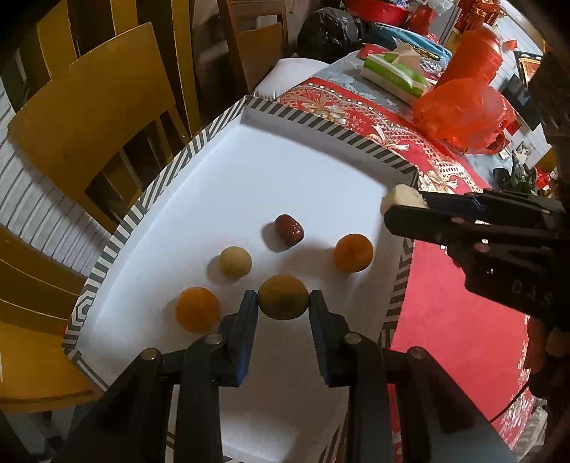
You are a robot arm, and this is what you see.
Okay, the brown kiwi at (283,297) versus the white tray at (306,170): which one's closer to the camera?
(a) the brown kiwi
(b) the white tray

(a) the brown kiwi

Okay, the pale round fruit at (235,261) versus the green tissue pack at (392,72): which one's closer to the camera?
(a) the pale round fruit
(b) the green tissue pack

(a) the pale round fruit

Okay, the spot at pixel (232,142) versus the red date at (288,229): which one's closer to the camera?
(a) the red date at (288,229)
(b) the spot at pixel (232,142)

(a) the red date at (288,229)

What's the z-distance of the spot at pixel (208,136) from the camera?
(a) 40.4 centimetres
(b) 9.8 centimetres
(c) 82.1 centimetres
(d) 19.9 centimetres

(d) 19.9 centimetres

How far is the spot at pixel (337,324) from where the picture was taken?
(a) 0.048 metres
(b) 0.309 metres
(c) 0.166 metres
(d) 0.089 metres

(d) 0.089 metres

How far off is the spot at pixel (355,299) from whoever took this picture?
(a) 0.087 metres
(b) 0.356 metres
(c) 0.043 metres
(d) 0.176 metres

(d) 0.176 metres

